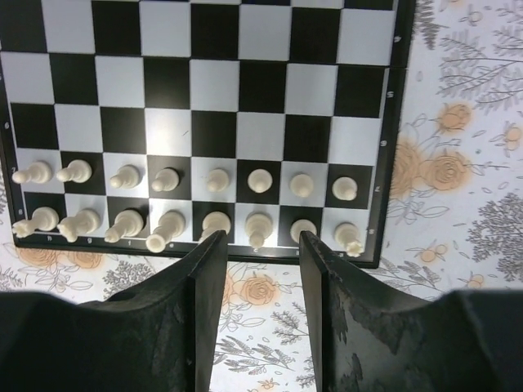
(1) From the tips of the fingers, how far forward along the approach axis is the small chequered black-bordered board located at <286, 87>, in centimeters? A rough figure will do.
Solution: 11 cm from the fingertips.
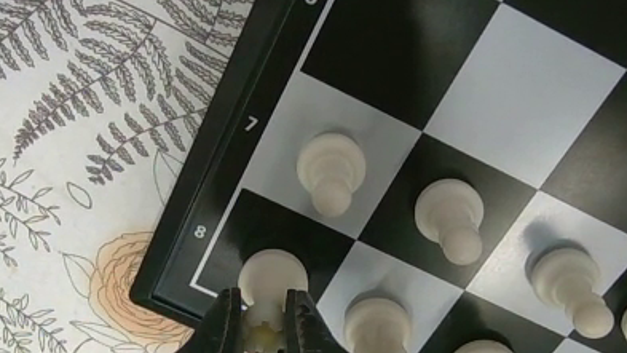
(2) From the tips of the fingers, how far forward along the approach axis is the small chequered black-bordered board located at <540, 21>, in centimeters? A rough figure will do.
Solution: 4 cm from the fingertips.
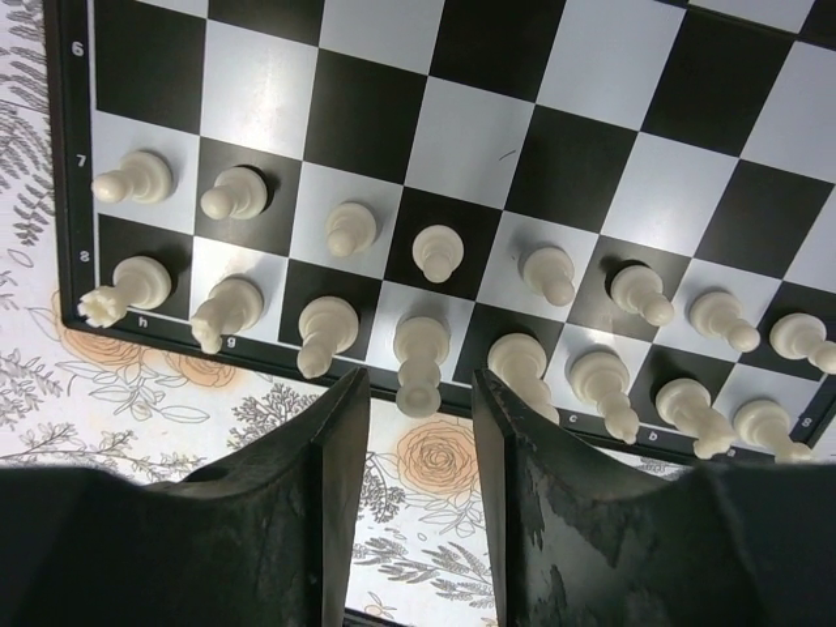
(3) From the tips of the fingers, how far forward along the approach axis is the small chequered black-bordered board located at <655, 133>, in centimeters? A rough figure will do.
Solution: 5 cm from the fingertips.
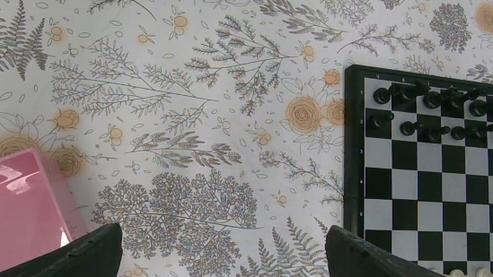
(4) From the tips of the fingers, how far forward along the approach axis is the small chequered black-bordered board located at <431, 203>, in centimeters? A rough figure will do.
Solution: 15 cm from the fingertips.
